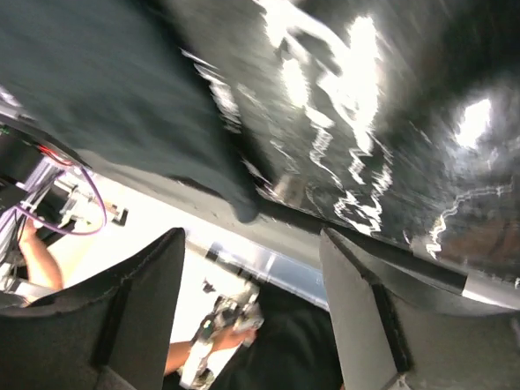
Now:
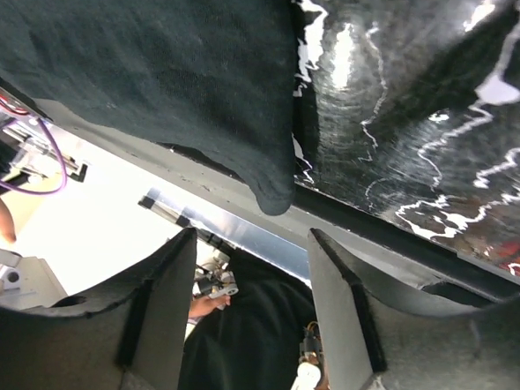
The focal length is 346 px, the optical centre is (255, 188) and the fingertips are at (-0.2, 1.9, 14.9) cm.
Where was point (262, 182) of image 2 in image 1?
[229, 194]
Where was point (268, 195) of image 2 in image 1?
[237, 205]
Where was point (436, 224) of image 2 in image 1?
[364, 220]
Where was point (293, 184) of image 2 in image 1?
[251, 195]
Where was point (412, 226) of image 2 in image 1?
[352, 223]
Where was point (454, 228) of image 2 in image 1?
[375, 222]
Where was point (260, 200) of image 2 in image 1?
[236, 212]
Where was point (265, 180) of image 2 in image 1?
[229, 192]
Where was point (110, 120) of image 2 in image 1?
[127, 161]
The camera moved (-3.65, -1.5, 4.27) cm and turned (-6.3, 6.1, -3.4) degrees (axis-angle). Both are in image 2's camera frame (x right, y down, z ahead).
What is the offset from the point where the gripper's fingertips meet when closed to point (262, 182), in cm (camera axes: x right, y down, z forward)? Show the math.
Same point in image 1: (229, 194)
Lens distortion: small
With the camera's turn undone = (229, 194) rotated by (6.3, -6.1, 3.4) degrees = (192, 153)
Disparity in x = 192 - 262 = -70 px
Pixels from centre = 192 - 255 = -63 px
Depth = (focal length * move right - pixels from centre * move ahead) / disparity = (346 * (-3.65) - (-63) * 4.27) / (-70) = (-1262.9 - (-269.01)) / (-70) = -993.89 / (-70) = 14.2 cm
Right of the camera = (x - centre x) * depth / focal length = (262 - 255) * 14.2 / 346 = 0.3 cm
Down from the camera = (y - centre y) * depth / focal length = (182 - 188) * 14.2 / 346 = -0.2 cm
From the fingertips = (right, down, depth) - fingertips = (0.3, -0.2, 14.2) - (-0.2, 1.9, 14.9) = (0.5, -2.1, -0.7) cm
Is that point where the fingertips would close? no
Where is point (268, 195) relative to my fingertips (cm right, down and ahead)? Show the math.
Same point in image 1: (237, 205)
Lens distortion: small
With the camera's turn undone = (237, 205) rotated by (6.3, -6.1, 3.4) degrees = (200, 165)
Disparity in x = 200 - 268 = -68 px
Pixels from centre = 200 - 255 = -55 px
Depth = (focal length * move right - pixels from centre * move ahead) / disparity = (346 * (-3.65) - (-55) * 4.27) / (-68) = (-1262.9 - (-234.85)) / (-68) = -1028.05 / (-68) = 15.1 cm
Right of the camera = (x - centre x) * depth / focal length = (268 - 255) * 15.1 / 346 = 0.6 cm
Down from the camera = (y - centre y) * depth / focal length = (195 - 188) * 15.1 / 346 = 0.3 cm
From the fingertips = (right, down, depth) - fingertips = (0.6, 0.3, 15.1) - (-0.2, 1.9, 14.9) = (0.8, -1.6, 0.2) cm
Is that point where the fingertips would close? maybe
